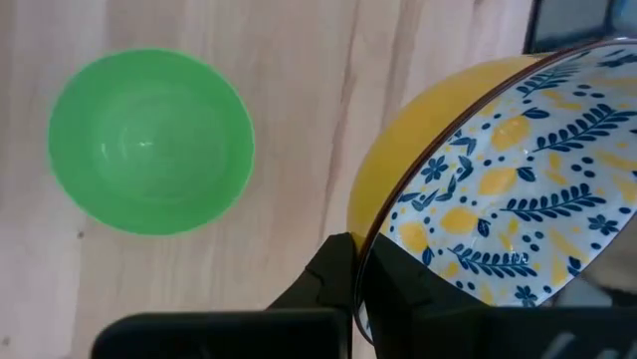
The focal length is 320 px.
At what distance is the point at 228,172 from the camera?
0.242 m

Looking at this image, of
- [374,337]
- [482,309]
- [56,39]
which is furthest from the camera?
[56,39]

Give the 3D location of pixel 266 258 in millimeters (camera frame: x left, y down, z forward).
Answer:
(50, 70, 295)

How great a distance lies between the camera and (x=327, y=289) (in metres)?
0.065

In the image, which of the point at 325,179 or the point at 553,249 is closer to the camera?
the point at 553,249

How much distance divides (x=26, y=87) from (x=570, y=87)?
29.7 cm

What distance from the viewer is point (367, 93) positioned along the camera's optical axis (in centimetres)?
31.9

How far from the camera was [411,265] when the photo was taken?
0.250 feet

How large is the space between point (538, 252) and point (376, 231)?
0.105m

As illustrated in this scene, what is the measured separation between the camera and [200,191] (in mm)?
243

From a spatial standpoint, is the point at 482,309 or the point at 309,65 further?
the point at 309,65

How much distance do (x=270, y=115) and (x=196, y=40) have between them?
80 millimetres

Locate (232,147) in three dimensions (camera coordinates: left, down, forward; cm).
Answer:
(6.8, -2.7, 24.6)

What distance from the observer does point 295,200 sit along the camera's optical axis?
30.1 cm

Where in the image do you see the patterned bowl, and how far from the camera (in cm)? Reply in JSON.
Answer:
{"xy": [508, 170], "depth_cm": 14.4}

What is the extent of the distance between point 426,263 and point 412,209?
2.7cm

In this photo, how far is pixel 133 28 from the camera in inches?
8.99

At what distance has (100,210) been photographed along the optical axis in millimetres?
204
